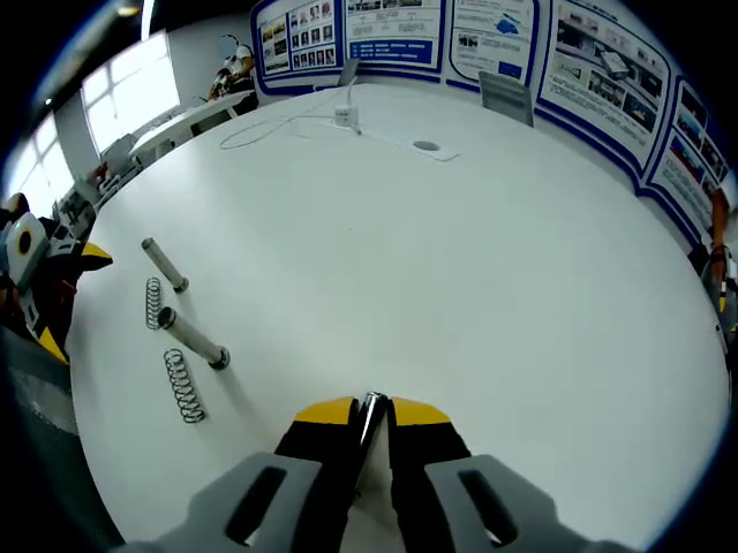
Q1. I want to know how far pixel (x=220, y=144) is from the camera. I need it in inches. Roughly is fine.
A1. 15

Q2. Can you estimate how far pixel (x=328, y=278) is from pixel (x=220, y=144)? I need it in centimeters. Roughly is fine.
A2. 48

